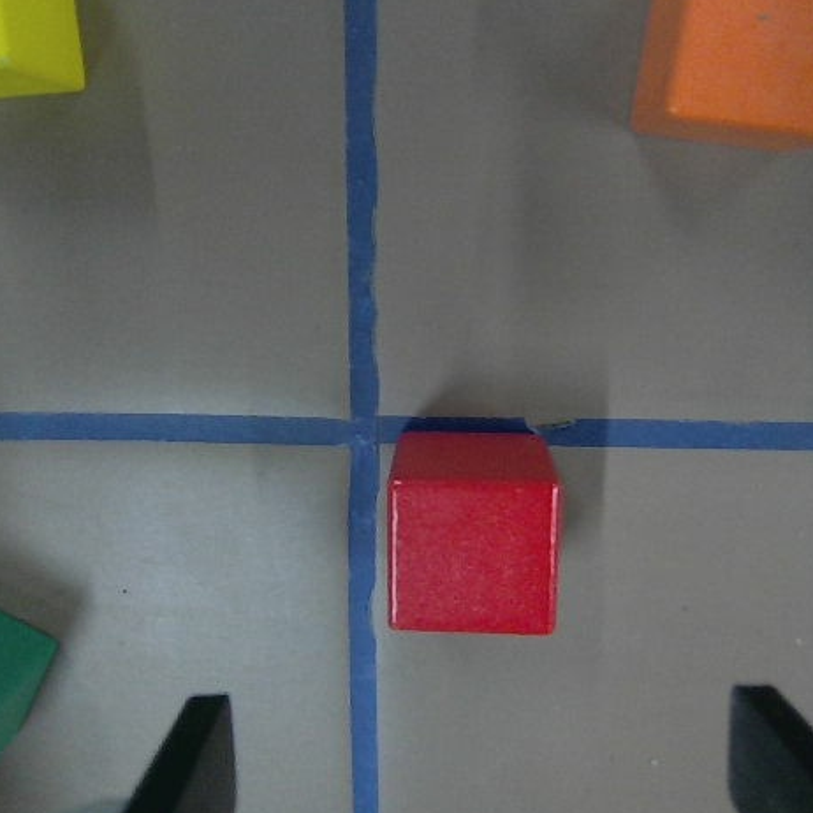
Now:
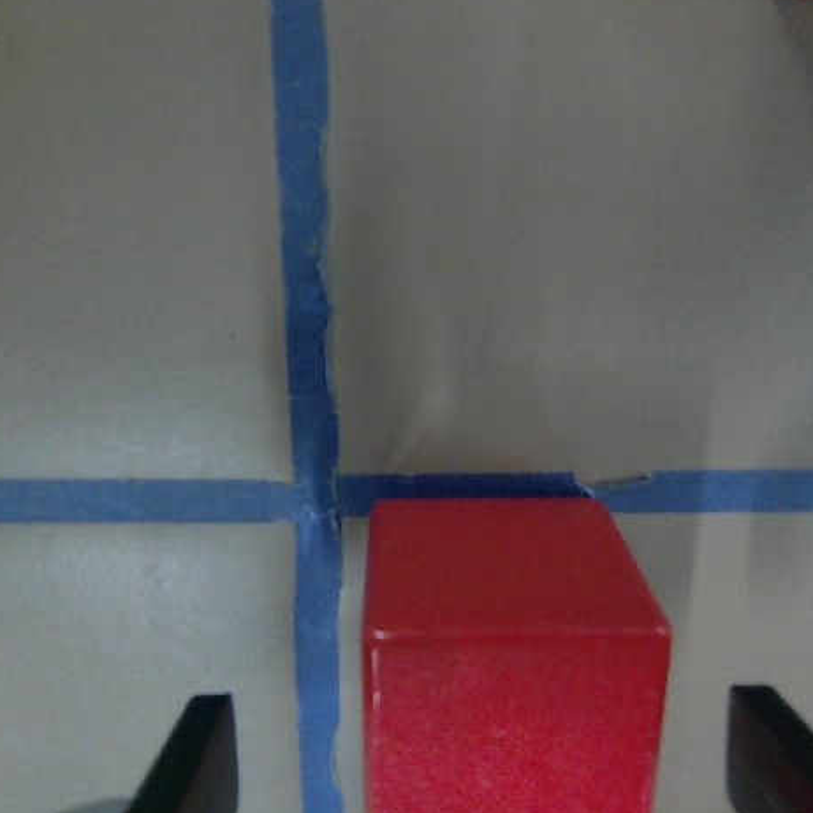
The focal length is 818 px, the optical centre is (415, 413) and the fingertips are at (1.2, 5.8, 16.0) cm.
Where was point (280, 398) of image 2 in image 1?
[344, 367]
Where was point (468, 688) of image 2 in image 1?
[448, 515]
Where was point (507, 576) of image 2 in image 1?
[475, 463]
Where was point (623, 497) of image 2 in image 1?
[556, 435]
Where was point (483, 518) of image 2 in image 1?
[465, 440]
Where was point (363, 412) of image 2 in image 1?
[394, 377]
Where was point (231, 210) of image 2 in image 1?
[319, 253]
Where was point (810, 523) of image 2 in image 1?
[677, 455]
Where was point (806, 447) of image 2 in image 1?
[671, 406]
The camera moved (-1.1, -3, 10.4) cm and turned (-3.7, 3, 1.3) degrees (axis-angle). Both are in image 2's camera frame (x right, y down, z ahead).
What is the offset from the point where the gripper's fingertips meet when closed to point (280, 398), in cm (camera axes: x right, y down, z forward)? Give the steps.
Match in image 1: (344, 367)
Lens distortion: small
With the camera's turn undone = (344, 367) rotated by (3.7, -3, -1.3) degrees = (298, 315)
Disparity in y = 315 - 398 = -83 px
Pixels from centre = 315 - 413 = -98 px
Depth = (focal length * move down - pixels from centre * move ahead) / disparity = (818 * (-3) - (-98) * 10.4) / (-83) = (-2454 - (-1019.2)) / (-83) = -1434.8 / (-83) = 17.3 cm
Right of the camera = (x - centre x) * depth / focal length = (280 - 415) * 17.3 / 818 = -2.9 cm
Down from the camera = (y - centre y) * depth / focal length = (398 - 413) * 17.3 / 818 = -0.3 cm
From the fingertips = (right, down, depth) - fingertips = (-2.9, -0.3, 17.3) - (1.2, 5.8, 16.0) = (-4.1, -6.1, 1.3) cm
Between the fingers? no
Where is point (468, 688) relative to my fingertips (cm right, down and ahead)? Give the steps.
Match in image 1: (448, 515)
Lens distortion: small
With the camera's turn undone = (448, 515) rotated by (3.7, -3, -1.3) degrees = (407, 461)
Disparity in y = 461 - 688 = -227 px
Pixels from centre = 461 - 413 = 48 px
Depth = (focal length * move down - pixels from centre * move ahead) / disparity = (818 * (-3) - 48 * 10.4) / (-227) = (-2454 - 499.2) / (-227) = -2953.2 / (-227) = 13.0 cm
Right of the camera = (x - centre x) * depth / focal length = (468 - 415) * 13.0 / 818 = 0.8 cm
Down from the camera = (y - centre y) * depth / focal length = (688 - 413) * 13.0 / 818 = 4.4 cm
From the fingertips = (right, down, depth) - fingertips = (0.8, 4.4, 13.0) - (1.2, 5.8, 16.0) = (-0.4, -1.4, -3.0) cm
Between the fingers? maybe
